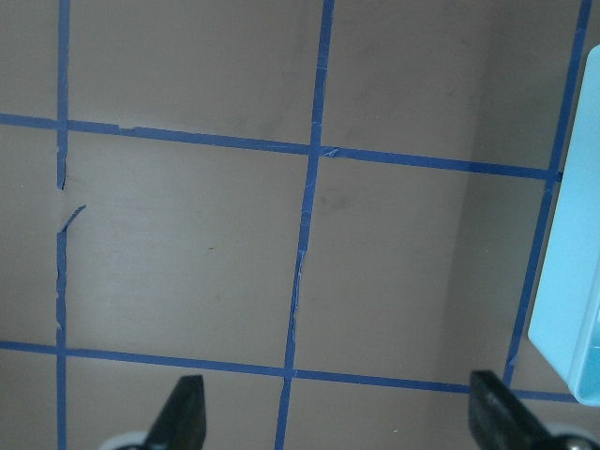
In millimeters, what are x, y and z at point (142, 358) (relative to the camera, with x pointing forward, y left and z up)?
(468, 177, -148)

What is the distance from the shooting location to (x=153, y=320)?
18.10 inches

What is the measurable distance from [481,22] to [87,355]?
0.522 metres

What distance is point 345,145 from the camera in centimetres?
42.5

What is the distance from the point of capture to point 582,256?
38.0cm

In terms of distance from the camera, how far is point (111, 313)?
0.458m

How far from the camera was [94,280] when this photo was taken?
0.451 m

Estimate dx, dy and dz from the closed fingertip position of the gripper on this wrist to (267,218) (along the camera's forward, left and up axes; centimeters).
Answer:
(27.9, 4.9, 6.3)

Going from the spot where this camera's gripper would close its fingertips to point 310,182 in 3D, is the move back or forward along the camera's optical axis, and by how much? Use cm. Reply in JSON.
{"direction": "forward", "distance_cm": 27.2}

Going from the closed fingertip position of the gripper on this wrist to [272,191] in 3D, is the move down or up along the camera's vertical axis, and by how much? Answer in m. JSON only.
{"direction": "up", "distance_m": 0.090}

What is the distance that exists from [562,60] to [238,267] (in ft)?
1.229

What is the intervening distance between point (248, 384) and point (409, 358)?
0.177 metres

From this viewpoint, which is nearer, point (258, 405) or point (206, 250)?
point (206, 250)

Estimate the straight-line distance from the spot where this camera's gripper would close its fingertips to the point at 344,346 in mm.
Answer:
317

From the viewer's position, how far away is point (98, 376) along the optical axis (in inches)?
18.62

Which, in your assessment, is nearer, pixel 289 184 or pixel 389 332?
pixel 289 184

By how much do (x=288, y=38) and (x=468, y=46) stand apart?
16.9 centimetres

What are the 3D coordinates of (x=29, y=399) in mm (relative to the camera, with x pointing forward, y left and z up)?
(478, 307, -198)

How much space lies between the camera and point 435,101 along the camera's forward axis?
417mm

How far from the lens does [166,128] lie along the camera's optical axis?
0.421 m

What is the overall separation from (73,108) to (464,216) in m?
0.399

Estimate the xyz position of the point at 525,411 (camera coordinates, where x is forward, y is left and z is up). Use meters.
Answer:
(0.118, -0.060, -0.052)

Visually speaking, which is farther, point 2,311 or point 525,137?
point 2,311

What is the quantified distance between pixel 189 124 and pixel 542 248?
0.377m

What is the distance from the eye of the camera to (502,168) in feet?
1.409
